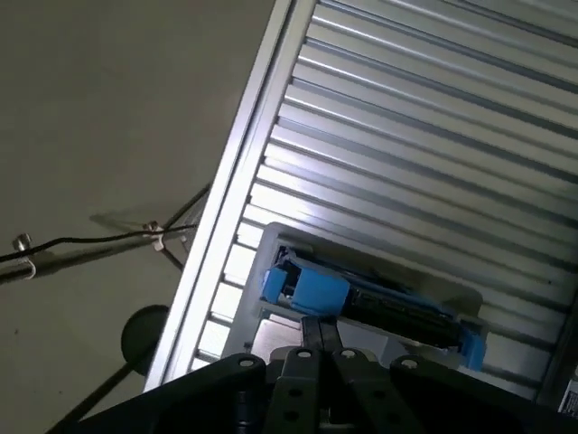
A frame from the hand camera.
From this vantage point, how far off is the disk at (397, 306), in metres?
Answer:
0.192 m
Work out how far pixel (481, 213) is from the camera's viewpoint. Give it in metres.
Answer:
0.339 m
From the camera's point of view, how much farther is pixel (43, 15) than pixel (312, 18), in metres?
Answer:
0.854 m
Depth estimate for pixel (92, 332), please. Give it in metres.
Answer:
1.149 m
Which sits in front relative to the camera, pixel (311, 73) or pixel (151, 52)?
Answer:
Pixel (311, 73)
